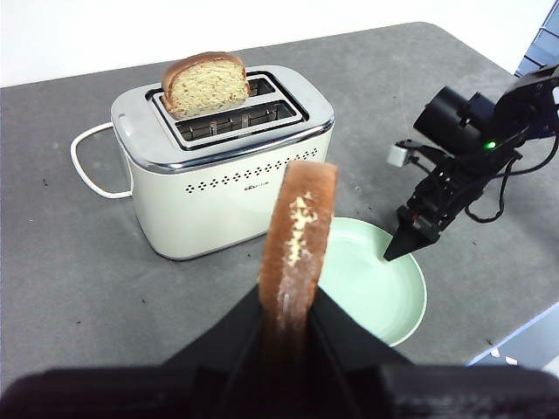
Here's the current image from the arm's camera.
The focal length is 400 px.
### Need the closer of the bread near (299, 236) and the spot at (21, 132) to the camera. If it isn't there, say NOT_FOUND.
bread near (299, 236)

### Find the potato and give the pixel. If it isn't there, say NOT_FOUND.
NOT_FOUND

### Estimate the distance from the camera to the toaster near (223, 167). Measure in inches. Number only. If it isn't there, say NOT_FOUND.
16.1

